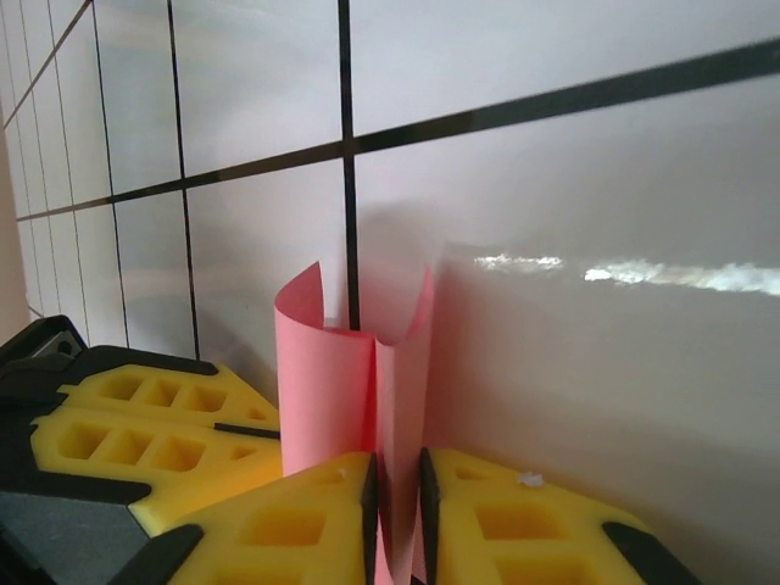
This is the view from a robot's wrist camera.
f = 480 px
### Please estimate how far the slim salmon-pink paper plane at (350, 389) lies ahead of the gripper tips along its pointing axis.
0.2 inches

### how far sideways is the slim salmon-pink paper plane at (350, 389) from the tool tip
left: 0.4 inches

### In the eye-in-hand camera, how far vertically is the slim salmon-pink paper plane at (350, 389) from the gripper's approach line?
up: 0.7 inches

